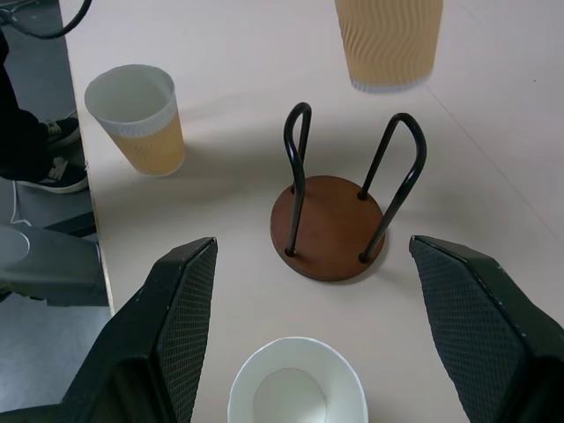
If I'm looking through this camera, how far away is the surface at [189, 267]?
Approx. 7.8 cm.
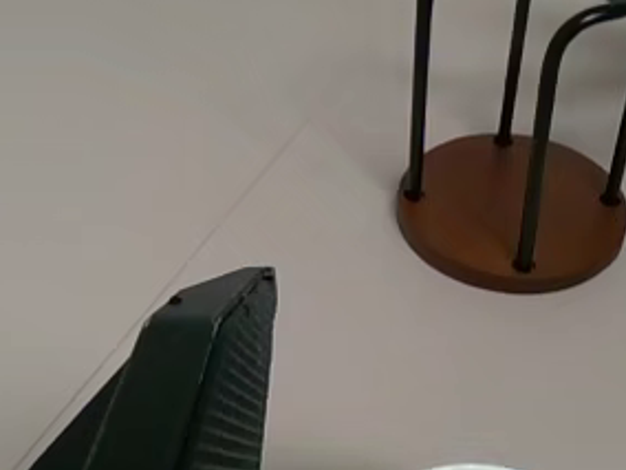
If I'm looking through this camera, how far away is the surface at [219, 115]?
Approx. 46.6 cm.
